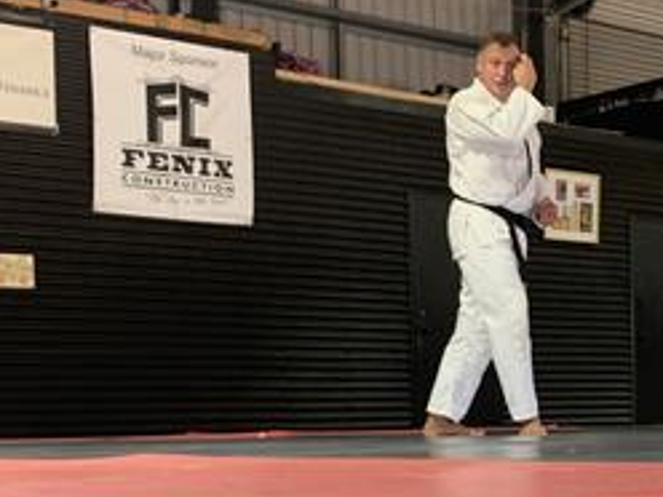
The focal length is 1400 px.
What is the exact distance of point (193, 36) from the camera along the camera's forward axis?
316 inches

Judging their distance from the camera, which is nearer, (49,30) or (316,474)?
(316,474)

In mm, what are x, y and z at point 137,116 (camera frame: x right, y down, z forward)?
(-1026, -709, 7772)

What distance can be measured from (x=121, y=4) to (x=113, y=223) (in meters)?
1.49

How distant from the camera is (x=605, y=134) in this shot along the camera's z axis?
33.7 feet

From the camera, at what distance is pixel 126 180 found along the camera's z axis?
25.4 feet

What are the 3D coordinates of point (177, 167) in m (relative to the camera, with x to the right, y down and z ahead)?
(-0.84, -0.45, 7.98)

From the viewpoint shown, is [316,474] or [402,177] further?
[402,177]

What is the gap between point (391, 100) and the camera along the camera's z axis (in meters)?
9.05

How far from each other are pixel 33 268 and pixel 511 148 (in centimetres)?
292

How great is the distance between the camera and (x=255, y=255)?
27.0ft

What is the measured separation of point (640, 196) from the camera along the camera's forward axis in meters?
10.4

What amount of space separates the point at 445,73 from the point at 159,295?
588 centimetres

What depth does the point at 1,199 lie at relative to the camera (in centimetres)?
736

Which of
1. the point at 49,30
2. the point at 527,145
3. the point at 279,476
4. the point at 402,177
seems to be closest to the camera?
the point at 279,476

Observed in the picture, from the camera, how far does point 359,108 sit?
8.88 meters

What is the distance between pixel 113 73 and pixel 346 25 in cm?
488

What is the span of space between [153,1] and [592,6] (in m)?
4.38

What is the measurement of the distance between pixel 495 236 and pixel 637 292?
16.4 feet

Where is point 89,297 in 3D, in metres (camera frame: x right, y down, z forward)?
(-1.26, 0.26, 7.63)

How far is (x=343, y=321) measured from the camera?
28.3 ft

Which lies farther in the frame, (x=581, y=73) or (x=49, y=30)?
(x=581, y=73)

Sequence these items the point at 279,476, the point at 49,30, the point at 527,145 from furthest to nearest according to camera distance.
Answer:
1. the point at 49,30
2. the point at 527,145
3. the point at 279,476
